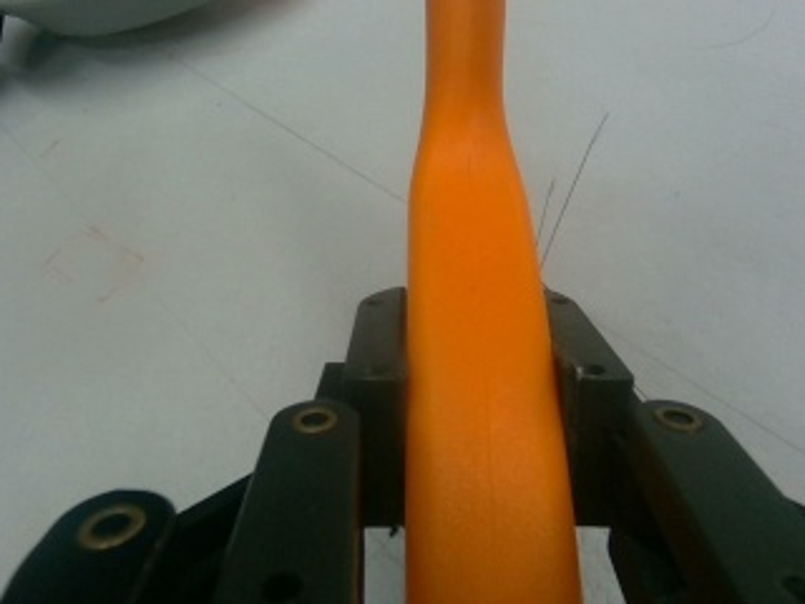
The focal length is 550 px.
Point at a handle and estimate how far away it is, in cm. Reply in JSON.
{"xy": [474, 252], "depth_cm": 9.5}
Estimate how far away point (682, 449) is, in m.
0.065
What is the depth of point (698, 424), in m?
0.070
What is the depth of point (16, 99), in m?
0.306
